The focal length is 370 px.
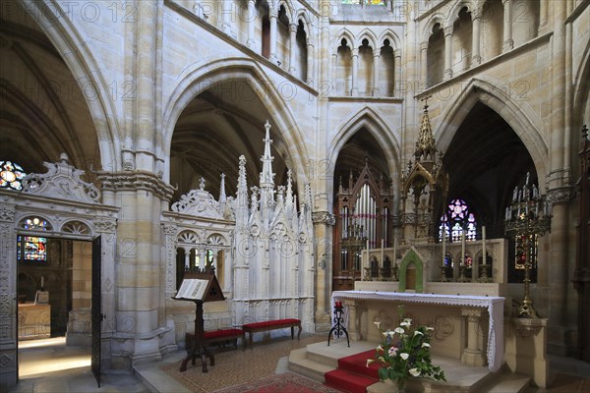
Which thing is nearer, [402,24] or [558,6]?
[558,6]

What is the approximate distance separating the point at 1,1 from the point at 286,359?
30.9ft

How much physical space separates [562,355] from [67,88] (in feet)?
46.9

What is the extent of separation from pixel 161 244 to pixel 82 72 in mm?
3672

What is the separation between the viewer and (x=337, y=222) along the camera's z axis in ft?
42.7

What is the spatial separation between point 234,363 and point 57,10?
23.8 ft

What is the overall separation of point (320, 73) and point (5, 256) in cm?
1052

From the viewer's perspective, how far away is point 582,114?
843 cm

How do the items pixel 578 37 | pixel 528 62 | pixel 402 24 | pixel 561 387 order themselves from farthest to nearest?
pixel 402 24
pixel 528 62
pixel 578 37
pixel 561 387

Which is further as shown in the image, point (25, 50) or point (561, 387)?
point (25, 50)

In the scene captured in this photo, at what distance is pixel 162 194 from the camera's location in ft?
25.0

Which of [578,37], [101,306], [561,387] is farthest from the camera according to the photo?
[578,37]

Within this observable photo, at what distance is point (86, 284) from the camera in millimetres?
9609

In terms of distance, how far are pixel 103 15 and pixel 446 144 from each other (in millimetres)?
10302

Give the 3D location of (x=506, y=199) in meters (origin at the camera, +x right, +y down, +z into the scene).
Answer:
(11.62, 0.19, 20.05)

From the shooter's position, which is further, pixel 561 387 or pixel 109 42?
pixel 109 42

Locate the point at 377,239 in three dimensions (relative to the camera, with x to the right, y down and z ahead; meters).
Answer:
(2.96, 1.54, 13.18)

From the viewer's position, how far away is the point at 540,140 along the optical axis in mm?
9328

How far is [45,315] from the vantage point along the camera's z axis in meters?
11.5

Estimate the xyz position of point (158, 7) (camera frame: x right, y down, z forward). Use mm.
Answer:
(-2974, -4133, 7980)

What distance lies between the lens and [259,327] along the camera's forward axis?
8195mm

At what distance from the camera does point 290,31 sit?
39.8 ft

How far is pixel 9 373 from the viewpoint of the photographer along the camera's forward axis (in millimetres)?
5676
